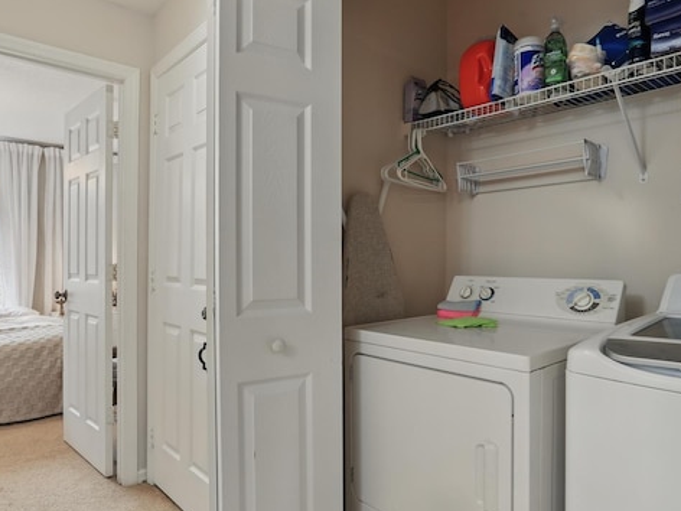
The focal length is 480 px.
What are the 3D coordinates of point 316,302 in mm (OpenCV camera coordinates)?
(-68, 140, 1443)

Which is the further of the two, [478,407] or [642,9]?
[642,9]

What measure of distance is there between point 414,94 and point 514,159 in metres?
0.50

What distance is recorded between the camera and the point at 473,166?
211 centimetres

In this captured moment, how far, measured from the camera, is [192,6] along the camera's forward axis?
2.29 meters

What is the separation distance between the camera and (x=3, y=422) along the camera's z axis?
11.6 feet

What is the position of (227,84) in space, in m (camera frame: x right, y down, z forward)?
(-0.29, -0.45, 1.31)

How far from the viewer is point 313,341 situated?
1436 mm

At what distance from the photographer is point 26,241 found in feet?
19.4

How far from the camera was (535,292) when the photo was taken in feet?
5.53

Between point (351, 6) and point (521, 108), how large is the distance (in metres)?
0.79

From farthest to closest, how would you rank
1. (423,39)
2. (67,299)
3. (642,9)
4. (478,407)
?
(67,299) → (423,39) → (642,9) → (478,407)

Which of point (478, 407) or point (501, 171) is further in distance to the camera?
point (501, 171)

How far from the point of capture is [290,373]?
1.40m

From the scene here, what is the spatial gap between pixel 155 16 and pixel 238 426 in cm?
221

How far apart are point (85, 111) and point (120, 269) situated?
98 cm

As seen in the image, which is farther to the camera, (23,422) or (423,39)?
(23,422)

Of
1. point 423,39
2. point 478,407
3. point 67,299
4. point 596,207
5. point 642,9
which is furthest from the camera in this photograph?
point 67,299

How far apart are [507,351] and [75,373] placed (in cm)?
272

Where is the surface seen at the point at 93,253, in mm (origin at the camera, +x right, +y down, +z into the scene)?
(-1335, -8, 2748)

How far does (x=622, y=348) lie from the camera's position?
40.2 inches

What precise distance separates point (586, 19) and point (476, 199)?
79 centimetres

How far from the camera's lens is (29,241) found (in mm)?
5946
